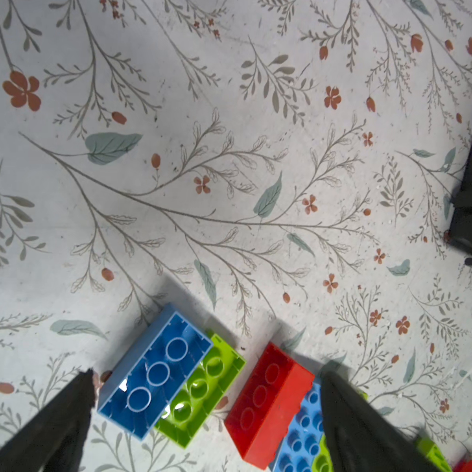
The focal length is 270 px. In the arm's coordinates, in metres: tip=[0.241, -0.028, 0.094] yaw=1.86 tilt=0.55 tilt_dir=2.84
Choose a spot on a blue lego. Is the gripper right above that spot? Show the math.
Blue lego: at (156, 366)
Going straight down, the gripper lands at: (170, 326)
Offset right in the image ~ -0.008 m
Offset up in the image ~ -0.022 m
Image right, in the arm's axes = (cos(yaw), sin(yaw)) = (cos(1.86), sin(1.86)) = (-0.285, 0.958)
Image up, in the arm's axes = (-sin(yaw), cos(yaw)) = (-0.958, -0.285)
Move = offset right * image right + offset up * image up = -0.008 * (-0.285, 0.958) + (-0.022) * (-0.958, -0.285) = (0.023, -0.001) m
Goal = tip + move = (0.241, -0.028) + (0.023, -0.001) = (0.264, -0.029) m
Length of the move = sqrt(0.023**2 + (-0.001)**2) = 0.023 m
Lined up (within 0.02 m)? 0.023 >= 0.02, so no
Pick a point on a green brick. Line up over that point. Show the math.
Green brick: at (198, 397)
Going straight down, the gripper lands at: (170, 326)
Offset right in the image ~ 0.019 m
Offset up in the image ~ -0.047 m
Image right, in the arm's axes = (cos(yaw), sin(yaw)) = (cos(1.86), sin(1.86)) = (-0.285, 0.958)
Image up, in the arm's axes = (-sin(yaw), cos(yaw)) = (-0.958, -0.285)
Move = offset right * image right + offset up * image up = 0.019 * (-0.285, 0.958) + (-0.047) * (-0.958, -0.285) = (0.040, 0.032) m
Goal = tip + move = (0.241, -0.028) + (0.040, 0.032) = (0.281, 0.004) m
Length of the move = sqrt(0.040**2 + 0.032**2) = 0.051 m
Lined up to begin with (within 0.02 m)? 0.051 >= 0.02, so no
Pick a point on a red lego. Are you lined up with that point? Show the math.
Red lego: at (266, 405)
Going straight down, the gripper lands at: (170, 326)
Offset right in the image ~ 0.060 m
Offset up in the image ~ -0.052 m
Image right, in the arm's axes = (cos(yaw), sin(yaw)) = (cos(1.86), sin(1.86)) = (-0.285, 0.958)
Image up, in the arm's axes = (-sin(yaw), cos(yaw)) = (-0.958, -0.285)
Move = offset right * image right + offset up * image up = 0.060 * (-0.285, 0.958) + (-0.052) * (-0.958, -0.285) = (0.033, 0.072) m
Goal = tip + move = (0.241, -0.028) + (0.033, 0.072) = (0.274, 0.044) m
Length of the move = sqrt(0.033**2 + 0.072**2) = 0.079 m
Lined up (within 0.02 m)? 0.079 >= 0.02, so no
